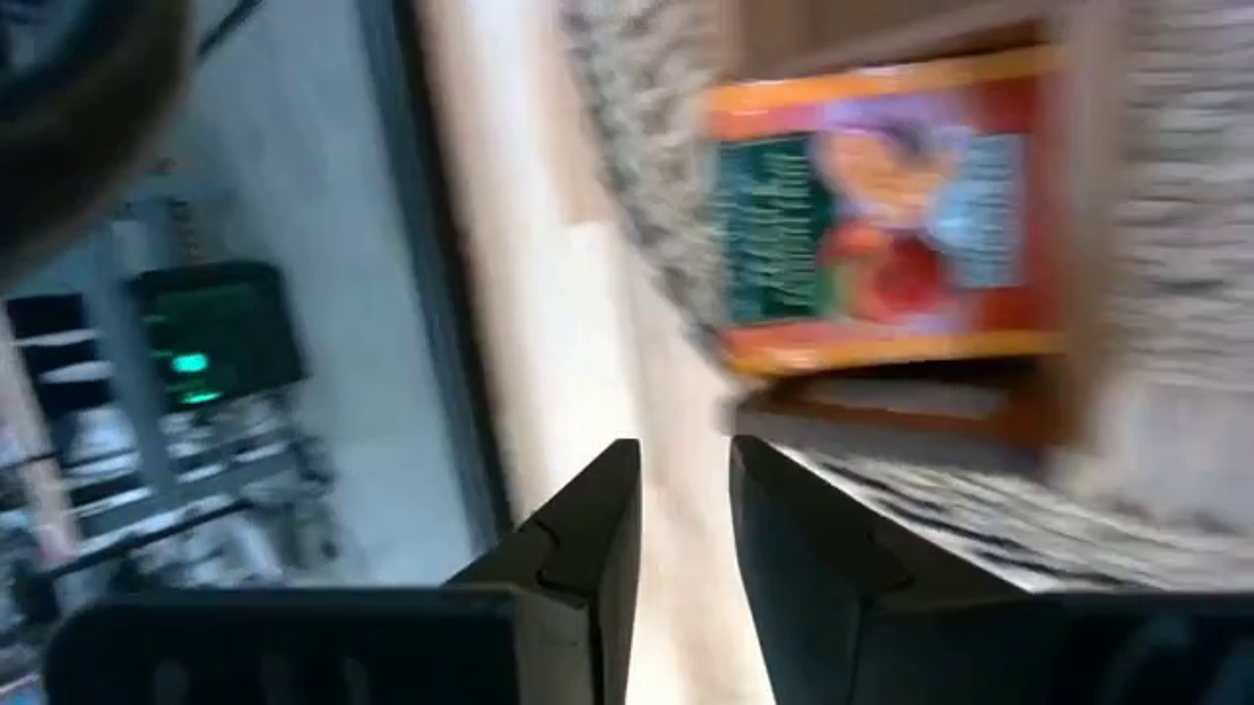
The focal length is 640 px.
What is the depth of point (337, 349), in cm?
224.8
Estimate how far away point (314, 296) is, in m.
2.267
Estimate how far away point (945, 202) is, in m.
0.133
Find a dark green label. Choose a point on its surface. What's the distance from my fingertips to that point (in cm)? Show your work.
Where the fingertips would meet: pixel (689, 469), depth ≈ 11.0 cm
Dark green label: pixel (776, 202), depth ≈ 14.7 cm
Ahead = object depth − fingertip depth = 14.7 − 11.0 = 3.7 cm
Right of the fingertips ≈ 2.4 cm
Down from the fingertips ≈ -5.5 cm
Straight-line distance = √(ahead² + right² + down²) = √(3.7² + 2.4² + (-5.5)²) = 7.0 cm
